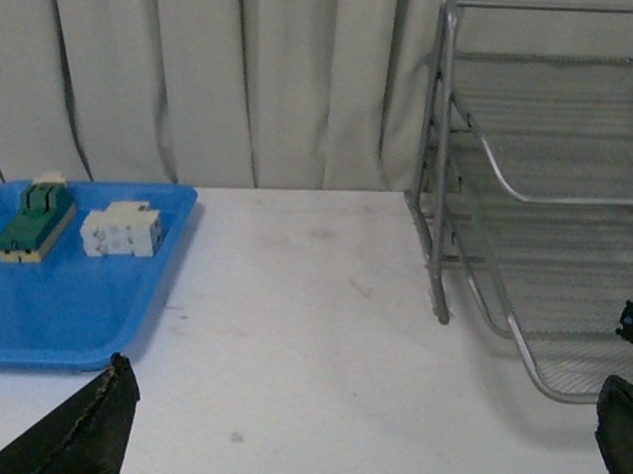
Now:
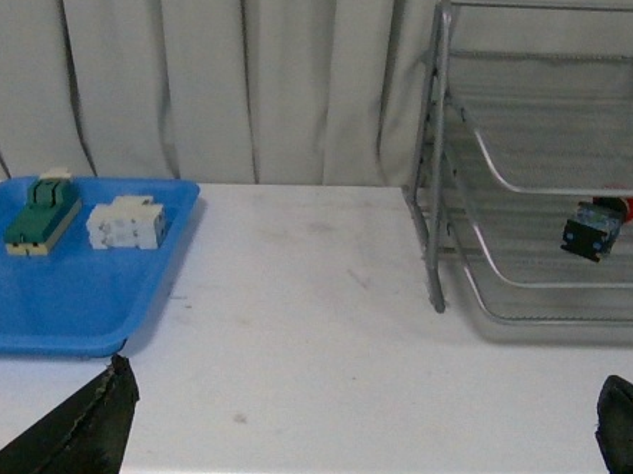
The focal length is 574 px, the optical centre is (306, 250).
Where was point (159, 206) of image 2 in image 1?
[155, 212]
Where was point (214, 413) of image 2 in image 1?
[210, 431]
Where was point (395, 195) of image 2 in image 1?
[398, 200]
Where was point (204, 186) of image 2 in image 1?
[201, 191]
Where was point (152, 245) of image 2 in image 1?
[148, 252]
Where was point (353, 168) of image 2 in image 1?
[354, 172]
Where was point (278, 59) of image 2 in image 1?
[278, 61]
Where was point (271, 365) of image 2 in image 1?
[269, 380]
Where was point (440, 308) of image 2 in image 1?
[444, 319]
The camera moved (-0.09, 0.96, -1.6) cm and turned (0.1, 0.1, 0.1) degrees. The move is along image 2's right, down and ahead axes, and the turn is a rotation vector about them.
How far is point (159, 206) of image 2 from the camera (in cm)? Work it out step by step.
Same point in image 1: (155, 212)
Lens distortion: small
Corrected for the turn = (155, 212) rotated by (-0.1, -0.1, -0.1) degrees = (154, 213)
Shift in y = 213 - 206 = 7 px, too small to triangulate
Depth ≈ 63.4 cm
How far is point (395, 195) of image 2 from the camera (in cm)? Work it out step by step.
Same point in image 1: (398, 200)
Lens distortion: small
Corrected for the turn = (398, 200) rotated by (-0.1, -0.1, -0.1) degrees = (397, 201)
Shift in y = 201 - 195 = 6 px, too small to triangulate
Depth ≈ 77.0 cm
